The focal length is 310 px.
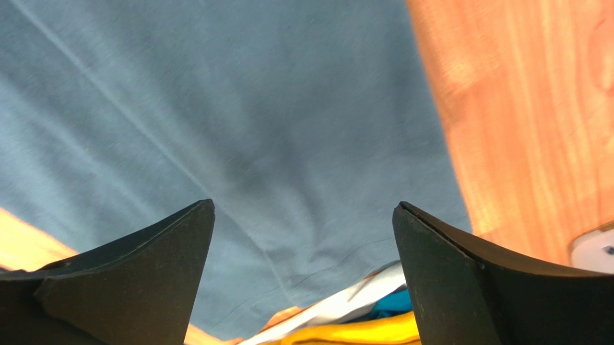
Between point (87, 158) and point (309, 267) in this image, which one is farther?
point (309, 267)

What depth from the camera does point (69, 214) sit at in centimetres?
18.1

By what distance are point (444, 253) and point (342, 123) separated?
0.090 meters

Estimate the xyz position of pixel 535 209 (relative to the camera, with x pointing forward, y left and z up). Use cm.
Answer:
(22.4, -17.0, -2.8)

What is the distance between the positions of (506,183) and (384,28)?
5.51 inches

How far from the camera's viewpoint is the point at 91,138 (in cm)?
15.4

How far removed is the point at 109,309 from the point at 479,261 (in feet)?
0.299

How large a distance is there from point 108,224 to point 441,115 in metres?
0.207

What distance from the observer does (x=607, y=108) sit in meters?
0.177

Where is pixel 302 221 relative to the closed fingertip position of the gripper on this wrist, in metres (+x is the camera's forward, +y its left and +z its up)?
(0.056, 0.000, -0.016)

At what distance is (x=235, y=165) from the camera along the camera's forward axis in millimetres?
173

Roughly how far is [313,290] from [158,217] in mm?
136

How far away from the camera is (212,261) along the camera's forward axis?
0.220m

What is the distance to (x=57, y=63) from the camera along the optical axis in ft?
0.432

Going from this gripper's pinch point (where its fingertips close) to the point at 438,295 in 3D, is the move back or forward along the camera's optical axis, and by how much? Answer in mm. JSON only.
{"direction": "back", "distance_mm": 51}

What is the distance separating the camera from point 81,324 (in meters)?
0.064

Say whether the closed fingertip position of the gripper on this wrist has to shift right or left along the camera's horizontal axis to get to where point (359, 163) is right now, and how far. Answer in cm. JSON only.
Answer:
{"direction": "right", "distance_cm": 3.4}

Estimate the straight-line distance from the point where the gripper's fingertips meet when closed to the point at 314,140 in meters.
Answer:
0.040

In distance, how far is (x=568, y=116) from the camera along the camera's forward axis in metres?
0.178

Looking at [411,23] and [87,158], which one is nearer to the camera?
[411,23]

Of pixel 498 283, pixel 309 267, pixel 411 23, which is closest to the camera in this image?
pixel 498 283

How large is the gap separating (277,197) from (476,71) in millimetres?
128

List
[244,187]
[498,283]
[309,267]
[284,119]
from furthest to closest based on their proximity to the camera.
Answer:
[309,267], [244,187], [284,119], [498,283]

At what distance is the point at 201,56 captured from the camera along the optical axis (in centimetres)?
13.7

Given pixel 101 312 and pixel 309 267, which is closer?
pixel 101 312

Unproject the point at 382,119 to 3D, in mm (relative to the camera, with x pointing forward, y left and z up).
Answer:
(166, -42, 28)

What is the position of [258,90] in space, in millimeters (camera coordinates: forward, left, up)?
(149, 21, 39)
